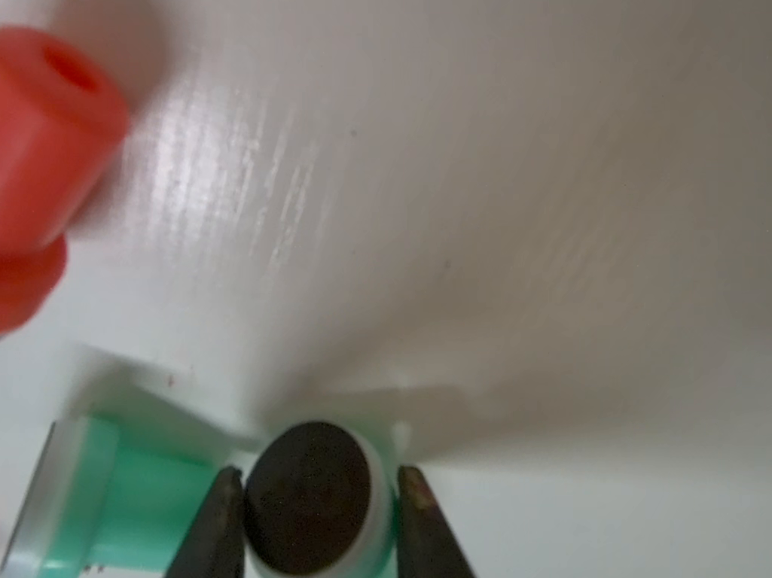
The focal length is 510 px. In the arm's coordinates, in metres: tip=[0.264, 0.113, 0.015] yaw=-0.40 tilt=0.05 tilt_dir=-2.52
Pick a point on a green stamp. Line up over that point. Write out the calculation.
Green stamp: at (313, 509)
Going straight down, the gripper lands at: (323, 503)
Error right in the picture ≈ -0.001 m
Error up in the picture ≈ 0.006 m
Picture right, in the arm's axes = (cos(yaw), sin(yaw)) = (cos(-0.40), sin(-0.40)) = (0.921, -0.389)
Picture up, in the arm's axes = (-sin(yaw), cos(yaw)) = (0.389, 0.921)
Move = error right × picture right + error up × picture up = -0.001 × (0.921, -0.389) + 0.006 × (0.389, 0.921) = (0.001, 0.006) m
Goal = tip + move = (0.264, 0.113) + (0.001, 0.006) = (0.265, 0.119) m
Length of the move = √(0.001² + 0.006²) = 0.006 m
Lined up before the move (within 0.02 m)? 0.006 < 0.02, so yes
